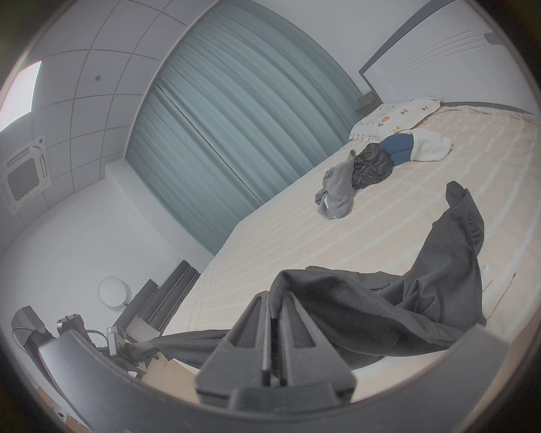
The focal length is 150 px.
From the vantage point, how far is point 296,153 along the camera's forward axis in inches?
59.48

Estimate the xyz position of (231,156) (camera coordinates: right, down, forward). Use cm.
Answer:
(-46.6, -73.2, 168.0)

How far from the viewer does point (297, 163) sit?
1.562 meters

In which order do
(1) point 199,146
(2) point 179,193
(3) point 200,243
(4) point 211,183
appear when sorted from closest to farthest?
(1) point 199,146 < (4) point 211,183 < (2) point 179,193 < (3) point 200,243

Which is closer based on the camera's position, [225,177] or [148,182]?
[225,177]

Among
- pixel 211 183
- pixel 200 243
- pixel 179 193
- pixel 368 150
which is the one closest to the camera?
pixel 368 150

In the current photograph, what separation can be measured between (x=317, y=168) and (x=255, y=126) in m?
0.858

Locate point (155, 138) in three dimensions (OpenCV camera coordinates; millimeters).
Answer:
(-1784, -1220, 1743)

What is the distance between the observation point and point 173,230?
240.0 centimetres

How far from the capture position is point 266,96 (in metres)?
1.268

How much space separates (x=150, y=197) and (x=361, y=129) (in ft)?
10.647

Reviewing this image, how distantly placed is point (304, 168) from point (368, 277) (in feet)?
4.981

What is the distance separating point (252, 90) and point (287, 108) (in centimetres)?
43.7

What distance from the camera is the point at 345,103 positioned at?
1.200 metres

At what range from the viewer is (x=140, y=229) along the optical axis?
7.087 ft

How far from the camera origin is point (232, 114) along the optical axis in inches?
56.14

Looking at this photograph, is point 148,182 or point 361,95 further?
point 148,182

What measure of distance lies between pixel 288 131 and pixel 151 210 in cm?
260.0

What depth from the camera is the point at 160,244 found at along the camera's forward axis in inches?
89.04

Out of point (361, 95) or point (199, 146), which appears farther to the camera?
point (199, 146)

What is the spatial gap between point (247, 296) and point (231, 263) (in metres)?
0.396

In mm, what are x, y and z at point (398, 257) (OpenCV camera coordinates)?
(248, 79, 219)

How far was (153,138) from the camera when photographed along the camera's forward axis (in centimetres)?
175.2
